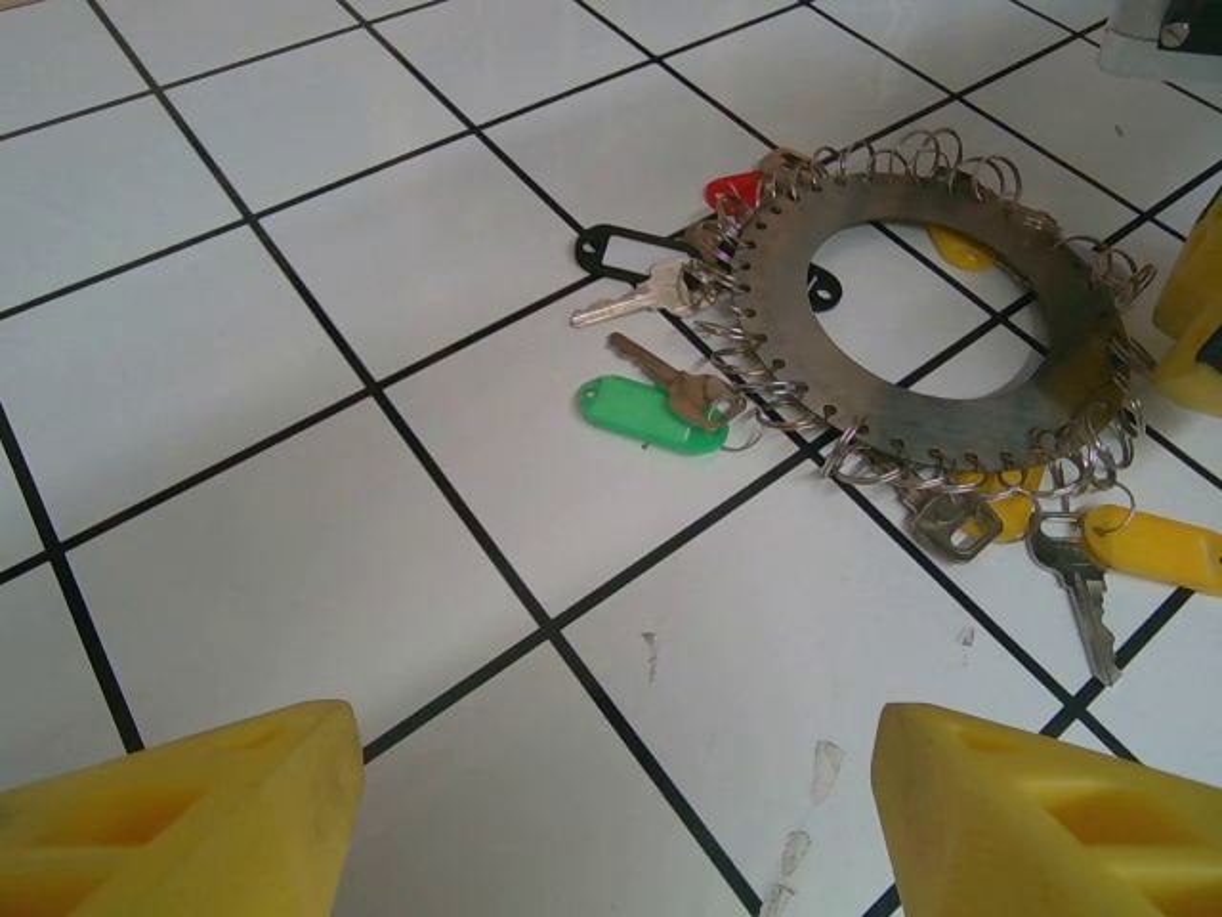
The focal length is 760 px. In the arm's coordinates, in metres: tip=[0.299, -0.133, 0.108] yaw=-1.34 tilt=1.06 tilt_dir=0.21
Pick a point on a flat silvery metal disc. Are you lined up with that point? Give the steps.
Flat silvery metal disc: at (774, 316)
Where the gripper would land if lowered straight down: (596, 850)
Gap right in the picture: about 0.060 m
Gap up in the picture: about 0.167 m
Picture right, in the arm's axes = (cos(yaw), sin(yaw)) = (cos(-1.34), sin(-1.34)) = (0.229, -0.973)
Picture up, in the arm's axes = (-sin(yaw), cos(yaw)) = (0.973, 0.229)
Move = gap right * picture right + gap up * picture up = 0.060 * (0.229, -0.973) + 0.167 * (0.973, 0.229) = (0.176, -0.020) m
New position = tip + move = (0.299, -0.133) + (0.176, -0.020) = (0.475, -0.153) m
Length of the move = sqrt(0.176^2 + (-0.020)^2) = 0.177 m
Lined up (within 0.02 m)? 0.177 >= 0.02, so no
